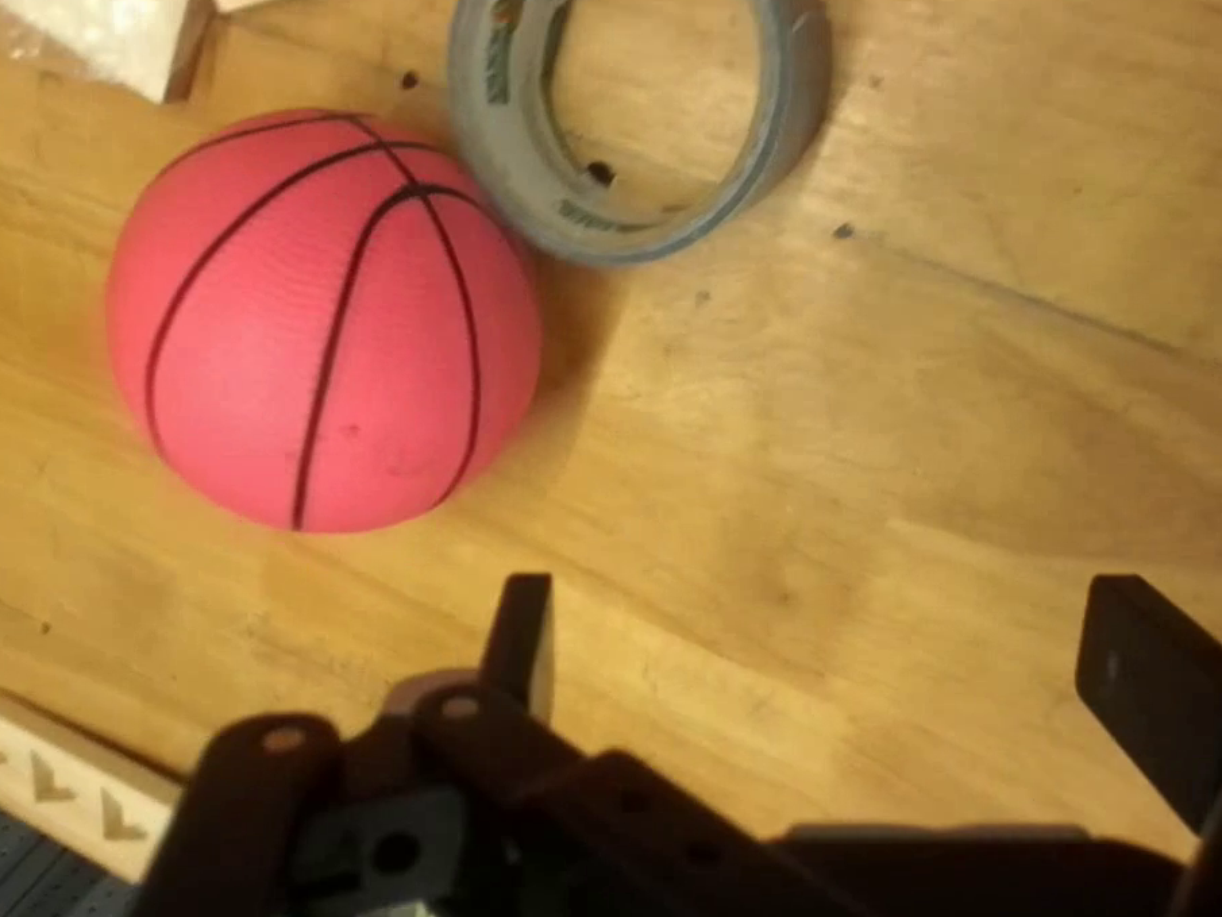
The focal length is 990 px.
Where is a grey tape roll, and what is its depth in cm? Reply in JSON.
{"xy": [507, 29], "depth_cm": 26.5}
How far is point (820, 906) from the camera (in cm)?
7.6
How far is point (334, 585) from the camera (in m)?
0.413
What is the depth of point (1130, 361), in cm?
27.1
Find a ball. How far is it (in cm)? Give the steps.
Location: (327, 319)
Endpoints: (190, 150), (449, 495)
Size in the image = sqrt((449 - 190)**2 + (495 - 150)**2) = 431 px
Physical size ~ 11.1 cm
Depth = focal length * physical size / size in the image = 990 * 11.1 / 431 = 25.5 cm
